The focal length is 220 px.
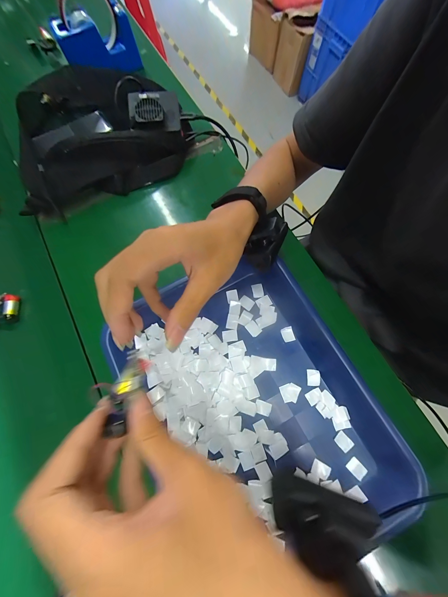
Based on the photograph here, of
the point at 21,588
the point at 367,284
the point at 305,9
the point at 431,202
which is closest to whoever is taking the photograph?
the point at 431,202

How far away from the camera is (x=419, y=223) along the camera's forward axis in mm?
204

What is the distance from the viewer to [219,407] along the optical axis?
27.5cm

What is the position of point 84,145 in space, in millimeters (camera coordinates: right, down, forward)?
(-201, -221, 324)

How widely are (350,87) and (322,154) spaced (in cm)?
6.8

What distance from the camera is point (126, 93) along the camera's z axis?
0.341m

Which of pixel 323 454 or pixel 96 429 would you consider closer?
pixel 96 429

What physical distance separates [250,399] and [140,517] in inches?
7.50

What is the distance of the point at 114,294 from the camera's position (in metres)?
0.147

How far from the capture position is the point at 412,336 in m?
0.280

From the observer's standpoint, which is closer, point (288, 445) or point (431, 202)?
point (431, 202)

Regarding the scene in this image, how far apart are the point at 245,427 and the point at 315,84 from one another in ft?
6.069

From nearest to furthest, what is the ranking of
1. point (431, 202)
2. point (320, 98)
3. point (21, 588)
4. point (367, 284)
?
point (431, 202) < point (320, 98) < point (367, 284) < point (21, 588)

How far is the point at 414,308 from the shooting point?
26.1cm

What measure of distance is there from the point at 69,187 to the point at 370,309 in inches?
19.27

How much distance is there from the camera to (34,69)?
1.628ft

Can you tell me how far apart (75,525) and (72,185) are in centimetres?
41.1

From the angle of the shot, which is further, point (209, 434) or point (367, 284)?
point (367, 284)

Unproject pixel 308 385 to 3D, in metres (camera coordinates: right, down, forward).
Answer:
(0.107, 0.110, 0.283)

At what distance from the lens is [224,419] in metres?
0.273

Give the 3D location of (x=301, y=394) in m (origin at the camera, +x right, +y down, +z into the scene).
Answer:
(0.096, 0.119, 0.279)

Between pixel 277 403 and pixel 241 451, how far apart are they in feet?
0.226

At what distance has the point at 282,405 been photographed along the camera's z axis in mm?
277
